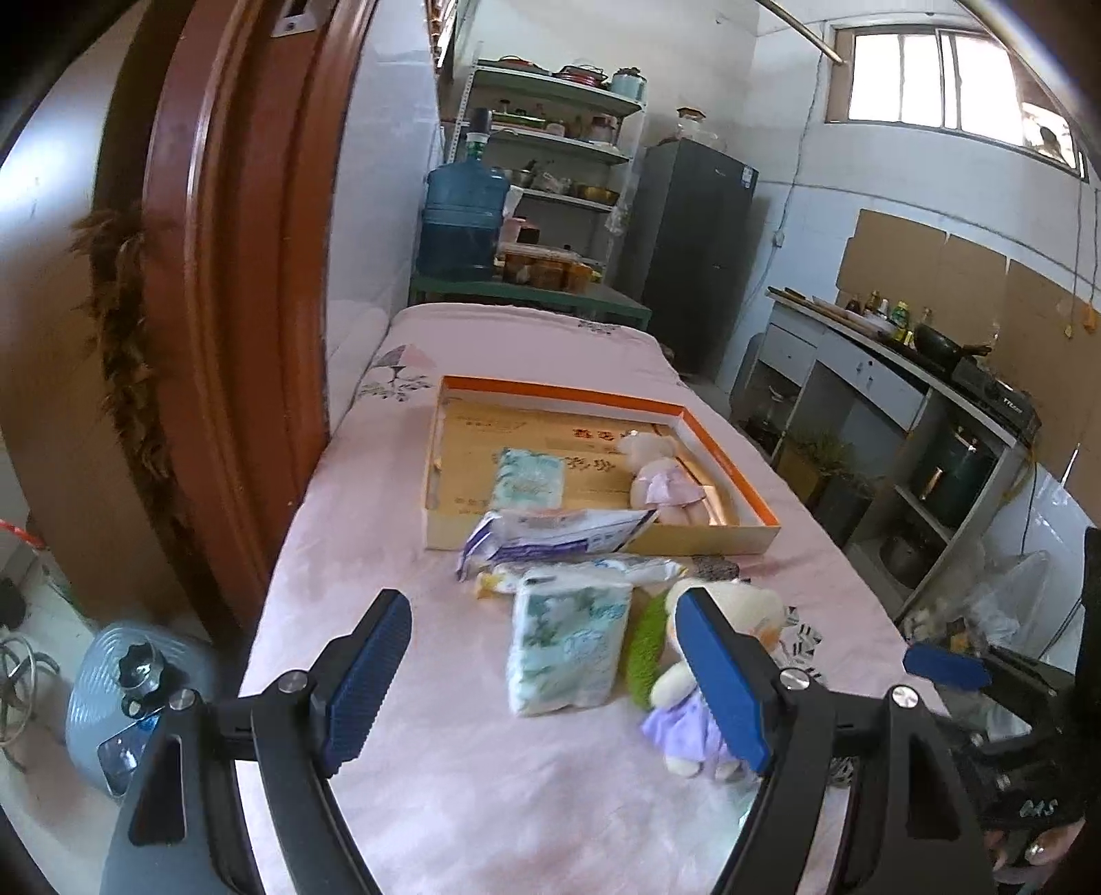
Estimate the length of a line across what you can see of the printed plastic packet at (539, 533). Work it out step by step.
Actual size ≈ 11.5 cm
Endpoints: (463, 547), (656, 512)
Apparent size = sqrt((656 - 463)^2 + (547 - 512)^2) = 196 px
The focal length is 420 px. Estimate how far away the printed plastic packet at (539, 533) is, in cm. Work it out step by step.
Distance = focal length * actual size / apparent size = 420 * 11.5 / 196 = 24.6 cm
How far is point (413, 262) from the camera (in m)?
1.134
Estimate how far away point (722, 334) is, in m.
2.466
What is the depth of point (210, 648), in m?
0.358
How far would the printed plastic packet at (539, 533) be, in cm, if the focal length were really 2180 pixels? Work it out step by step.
Distance = focal length * actual size / apparent size = 2180 * 11.5 / 196 = 127.9 cm
